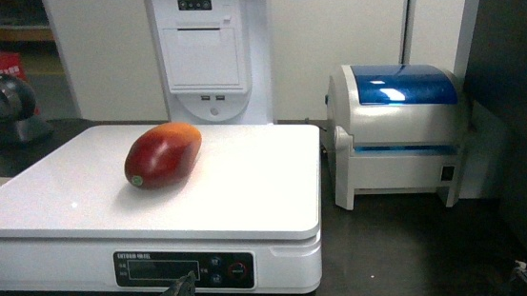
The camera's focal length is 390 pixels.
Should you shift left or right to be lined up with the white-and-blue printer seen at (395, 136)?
right
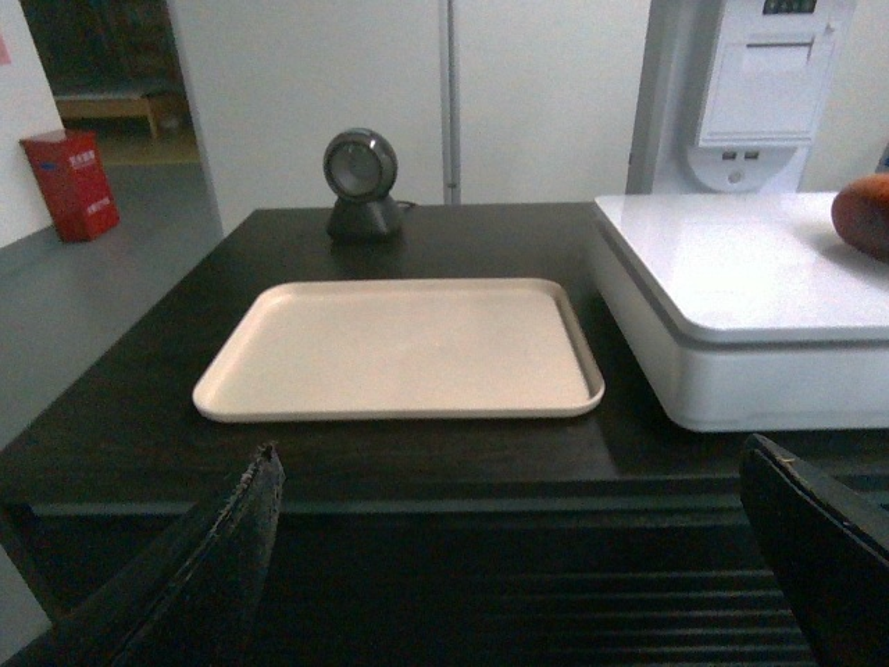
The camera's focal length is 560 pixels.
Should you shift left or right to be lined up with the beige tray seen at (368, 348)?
left
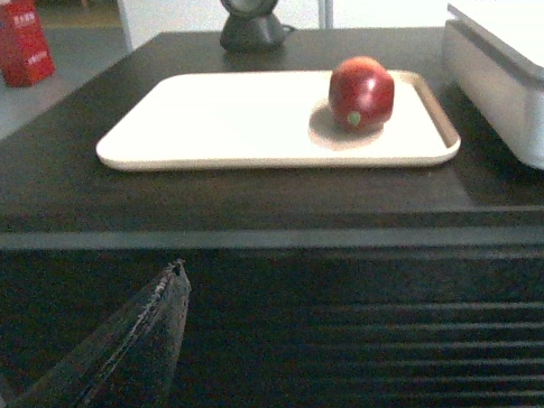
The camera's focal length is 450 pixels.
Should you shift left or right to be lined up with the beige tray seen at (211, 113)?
left
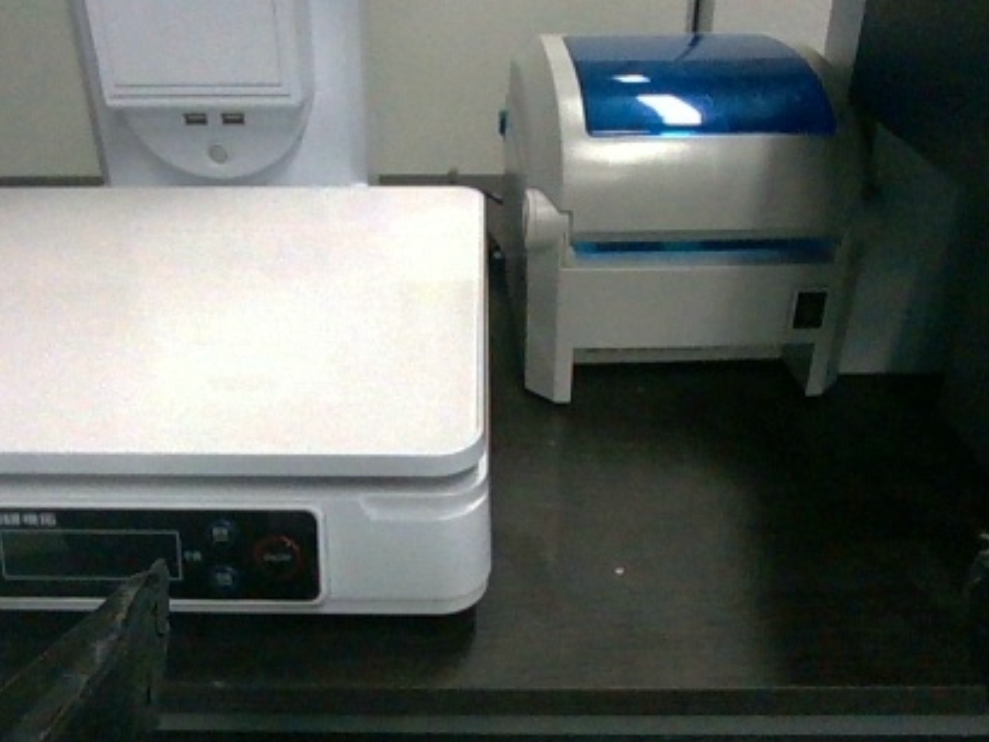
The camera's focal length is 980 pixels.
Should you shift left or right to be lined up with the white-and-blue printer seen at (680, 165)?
right
